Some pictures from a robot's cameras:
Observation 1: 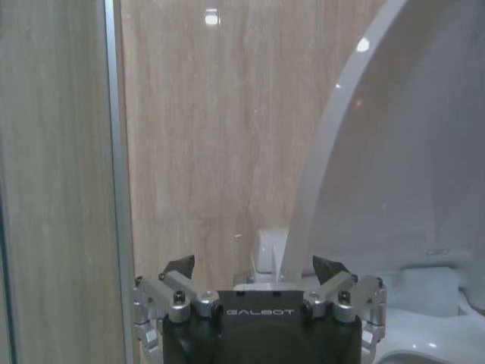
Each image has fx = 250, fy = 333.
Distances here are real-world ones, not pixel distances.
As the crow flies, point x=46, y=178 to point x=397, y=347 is 841 mm.
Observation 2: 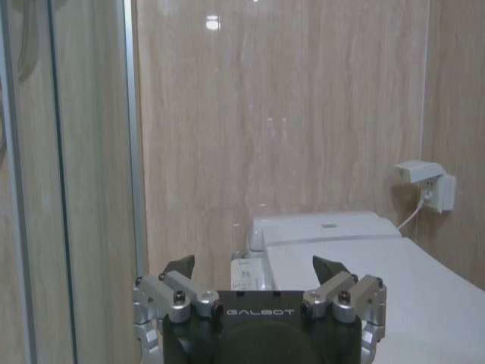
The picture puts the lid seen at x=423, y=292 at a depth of 484 mm.
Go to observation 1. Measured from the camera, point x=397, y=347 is 384 mm away.
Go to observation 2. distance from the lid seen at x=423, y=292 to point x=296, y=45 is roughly 705 mm
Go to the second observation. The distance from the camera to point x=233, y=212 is 931 mm.
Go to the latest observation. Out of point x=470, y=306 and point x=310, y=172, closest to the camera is point x=470, y=306.
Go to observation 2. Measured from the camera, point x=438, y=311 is 440 mm away.
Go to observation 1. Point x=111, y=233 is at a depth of 710 mm.
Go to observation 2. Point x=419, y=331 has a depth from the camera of 406 mm.
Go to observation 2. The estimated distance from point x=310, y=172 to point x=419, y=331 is 582 mm.
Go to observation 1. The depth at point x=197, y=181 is 775 mm.
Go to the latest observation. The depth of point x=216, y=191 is 921 mm.
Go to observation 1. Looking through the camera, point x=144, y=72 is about 750 mm away.
